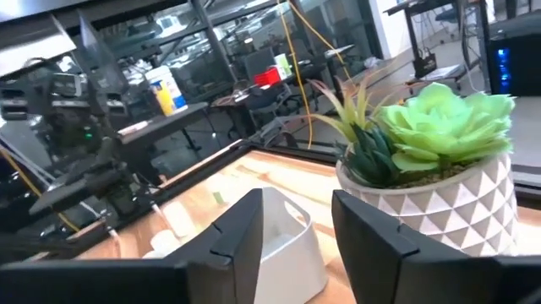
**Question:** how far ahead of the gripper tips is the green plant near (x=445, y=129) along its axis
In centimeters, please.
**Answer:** Roughly 8.2cm ahead of the tips.

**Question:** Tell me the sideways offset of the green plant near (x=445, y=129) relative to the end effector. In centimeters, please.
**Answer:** Probably 10.4cm to the right.

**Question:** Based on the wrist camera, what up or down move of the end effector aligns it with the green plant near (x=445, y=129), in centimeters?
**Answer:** A correction of 0.6cm up.

